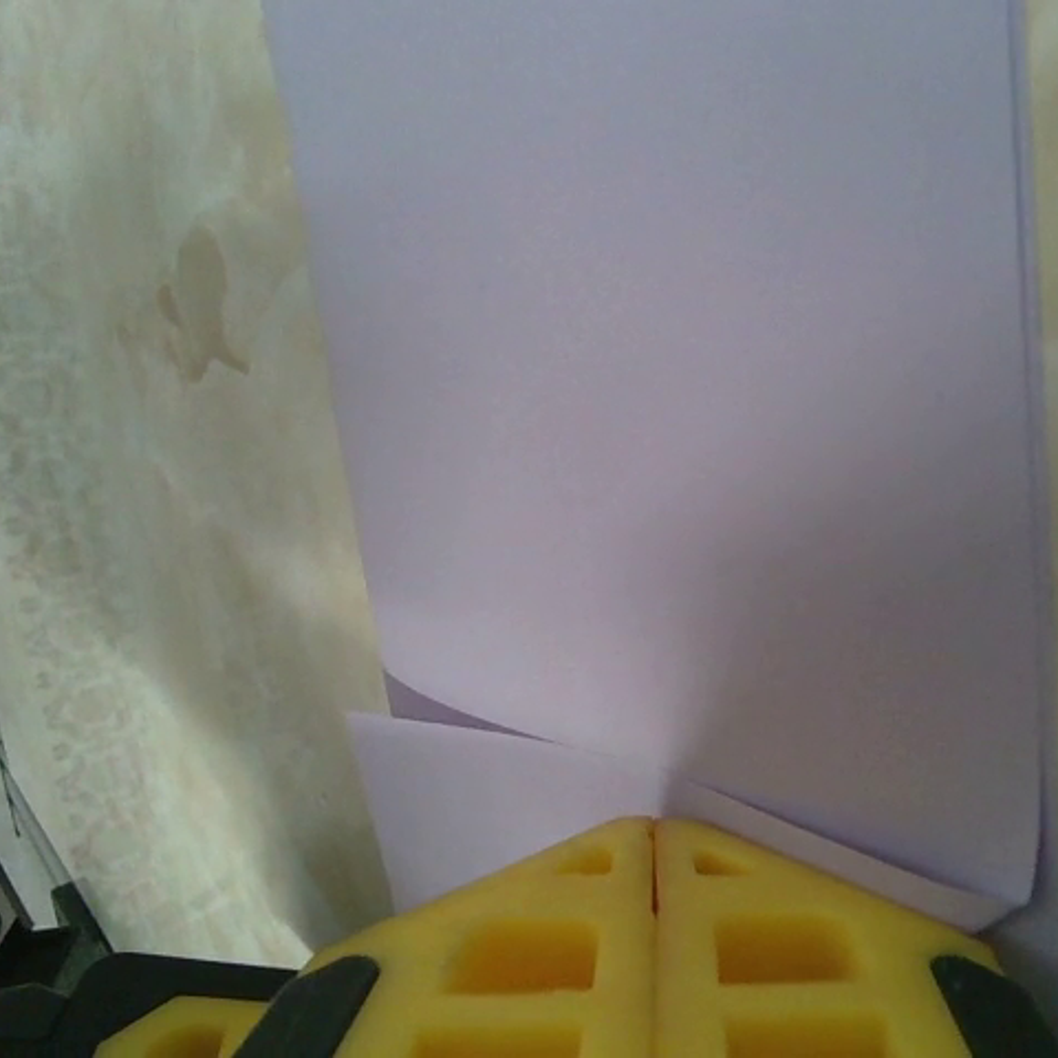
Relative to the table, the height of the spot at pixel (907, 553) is 0.000 m.
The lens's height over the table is 0.060 m.
